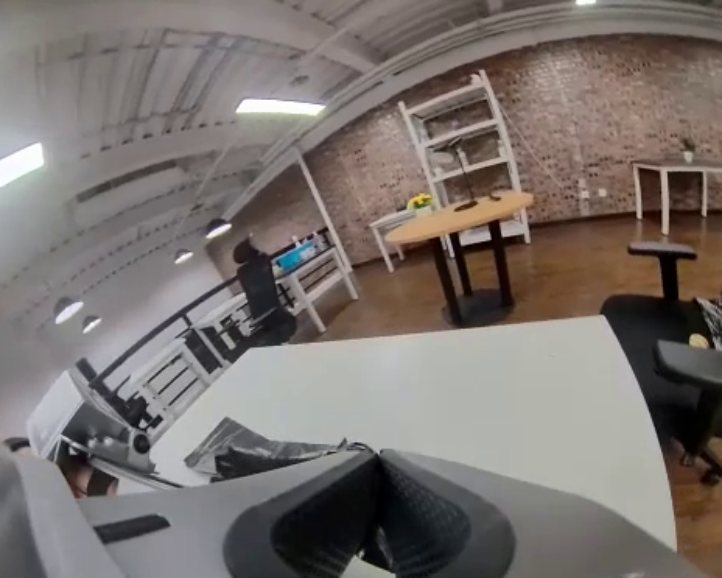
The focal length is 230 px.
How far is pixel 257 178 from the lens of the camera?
15.365ft

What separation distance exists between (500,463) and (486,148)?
11.911 ft

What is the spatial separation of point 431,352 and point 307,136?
4.685m

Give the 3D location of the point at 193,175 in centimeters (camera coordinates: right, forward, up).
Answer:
(-263.6, 323.0, 187.5)

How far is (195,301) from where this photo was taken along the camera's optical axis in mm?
2517

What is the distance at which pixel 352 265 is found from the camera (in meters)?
4.748

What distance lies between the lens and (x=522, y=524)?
0.158ft

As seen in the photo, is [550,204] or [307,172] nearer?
[550,204]

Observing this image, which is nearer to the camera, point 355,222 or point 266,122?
point 266,122

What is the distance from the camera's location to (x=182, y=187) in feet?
12.306

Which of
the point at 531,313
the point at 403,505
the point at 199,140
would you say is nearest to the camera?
the point at 403,505

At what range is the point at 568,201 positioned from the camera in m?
2.404

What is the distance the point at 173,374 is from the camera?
94.94 inches

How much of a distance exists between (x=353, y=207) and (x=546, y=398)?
4.292 meters

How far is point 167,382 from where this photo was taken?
2.337 metres

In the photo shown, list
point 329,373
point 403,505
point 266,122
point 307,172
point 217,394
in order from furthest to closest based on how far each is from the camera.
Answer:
point 307,172, point 266,122, point 217,394, point 329,373, point 403,505

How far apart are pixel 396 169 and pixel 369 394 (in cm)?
381.9

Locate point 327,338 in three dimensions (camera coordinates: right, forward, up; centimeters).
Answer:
(-35.4, 239.9, -51.6)

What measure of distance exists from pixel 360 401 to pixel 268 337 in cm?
158.6

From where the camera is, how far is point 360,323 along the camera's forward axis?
2401 millimetres

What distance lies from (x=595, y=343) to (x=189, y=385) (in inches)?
136.40

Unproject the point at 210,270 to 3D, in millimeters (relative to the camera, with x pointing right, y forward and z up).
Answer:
(-4056, 5874, 605)
